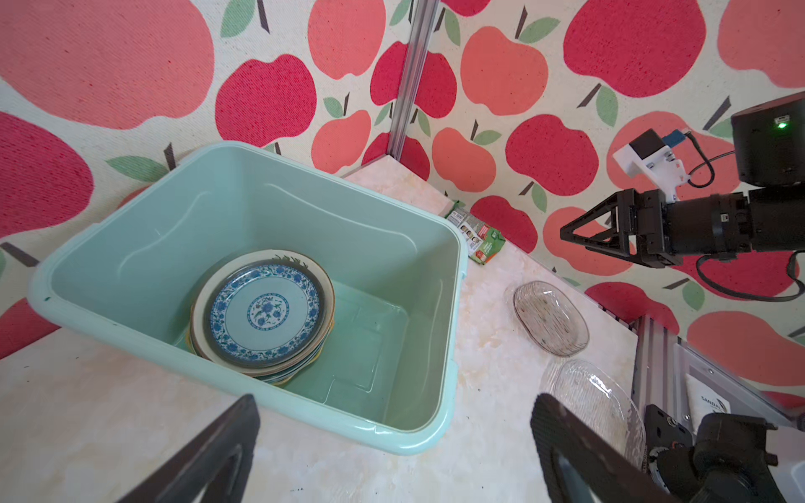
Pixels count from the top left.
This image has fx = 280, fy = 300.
Does the part of the plastic bin located at (243,204) fall inside the right half of the frame?
(1) no (2) yes
Answer: (1) no
If this photo were printed as a transparency, would the plastic bin located at (243,204) appear on the right or left when viewed face-up?
(1) right (2) left
Answer: (2) left
